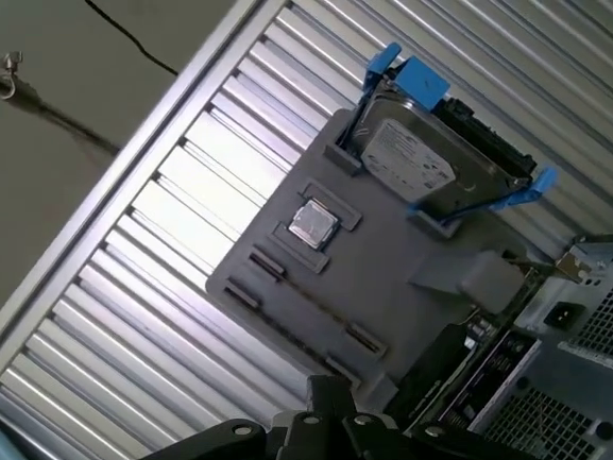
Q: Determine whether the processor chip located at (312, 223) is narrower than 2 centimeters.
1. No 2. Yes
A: 1
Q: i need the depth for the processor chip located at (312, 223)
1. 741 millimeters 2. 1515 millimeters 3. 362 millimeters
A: 3
